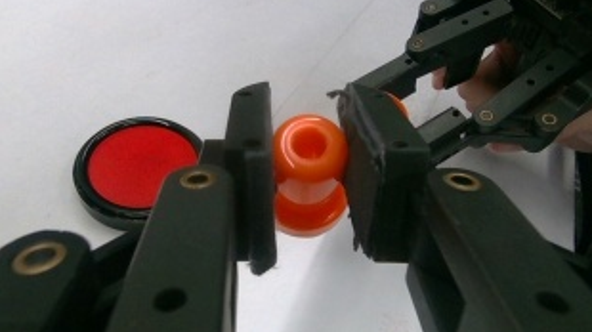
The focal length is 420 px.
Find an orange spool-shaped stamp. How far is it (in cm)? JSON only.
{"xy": [308, 138], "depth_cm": 10.4}
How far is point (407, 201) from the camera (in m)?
0.084
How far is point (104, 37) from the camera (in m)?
0.296
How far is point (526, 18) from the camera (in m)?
0.184
